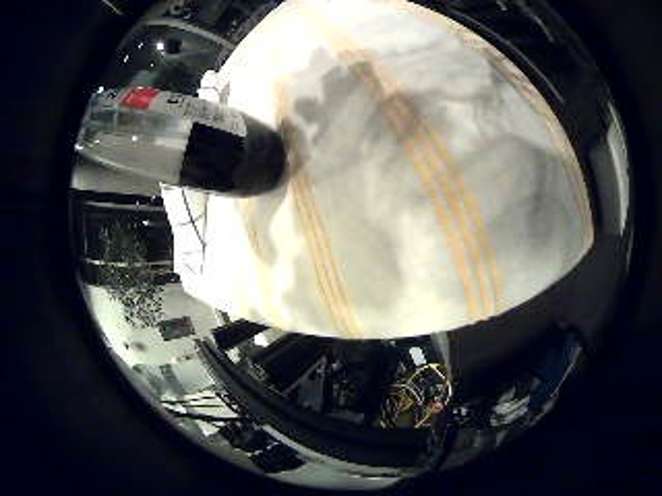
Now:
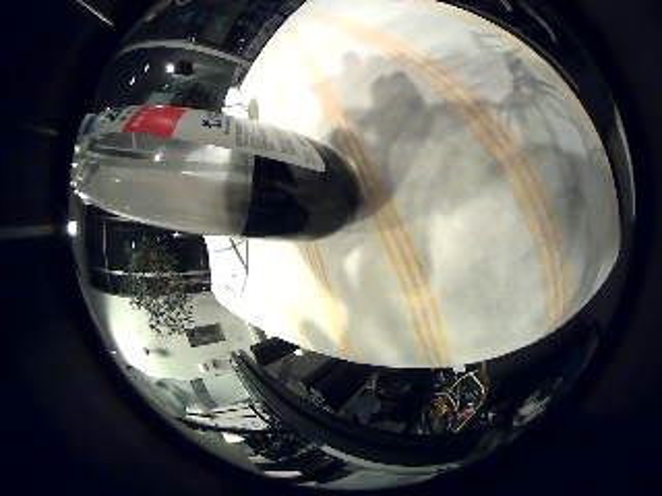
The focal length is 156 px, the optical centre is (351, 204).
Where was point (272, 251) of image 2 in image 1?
[222, 225]
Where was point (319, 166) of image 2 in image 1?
[241, 132]
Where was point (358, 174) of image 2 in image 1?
[288, 151]
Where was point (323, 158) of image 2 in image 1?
[248, 127]
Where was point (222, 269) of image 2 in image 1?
[183, 246]
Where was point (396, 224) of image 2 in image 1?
[309, 191]
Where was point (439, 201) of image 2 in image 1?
[344, 170]
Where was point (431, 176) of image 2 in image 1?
[340, 149]
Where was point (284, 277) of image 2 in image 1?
[229, 250]
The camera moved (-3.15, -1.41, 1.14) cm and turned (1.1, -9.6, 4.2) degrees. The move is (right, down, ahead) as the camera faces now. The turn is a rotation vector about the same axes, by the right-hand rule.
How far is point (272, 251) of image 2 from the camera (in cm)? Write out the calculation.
Match in image 1: (222, 225)
Lens distortion: too large to triangulate
Estimated depth ≈ 15.0 cm
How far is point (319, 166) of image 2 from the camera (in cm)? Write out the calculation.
Match in image 1: (241, 132)
Lens distortion: too large to triangulate
Estimated depth ≈ 6.1 cm
